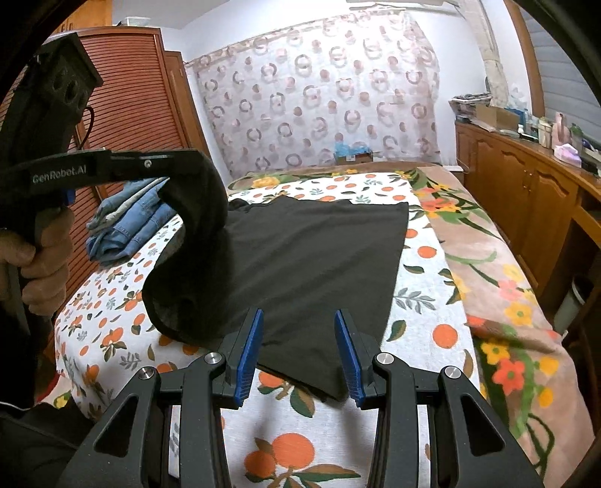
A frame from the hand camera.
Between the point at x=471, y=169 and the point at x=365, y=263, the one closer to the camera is the point at x=365, y=263.
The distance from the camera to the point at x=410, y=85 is 139 cm.
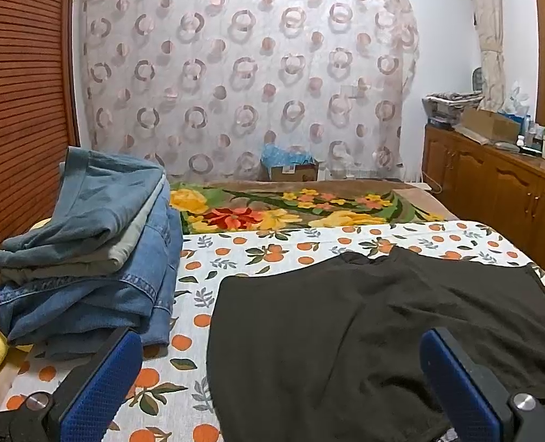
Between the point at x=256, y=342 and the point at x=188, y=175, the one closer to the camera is the point at x=256, y=342.
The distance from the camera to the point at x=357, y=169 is 221 cm.
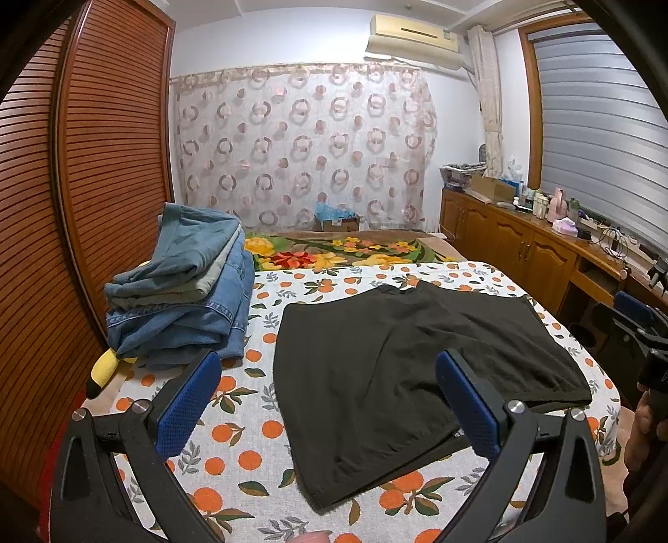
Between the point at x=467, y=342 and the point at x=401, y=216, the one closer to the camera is the point at x=467, y=342.
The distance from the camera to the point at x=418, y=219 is 217 cm.
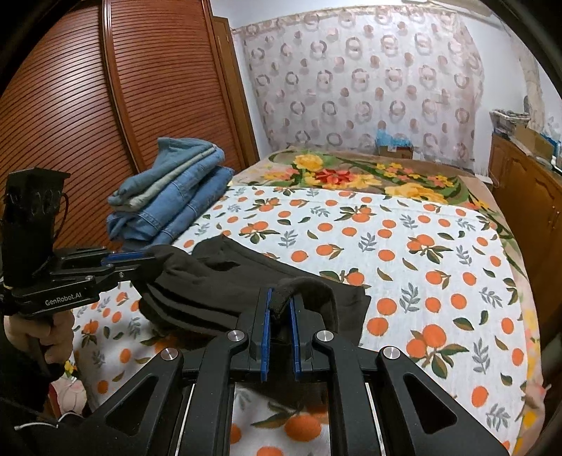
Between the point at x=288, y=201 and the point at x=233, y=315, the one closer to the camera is the point at x=233, y=315.
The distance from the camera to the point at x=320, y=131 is 188 cm.
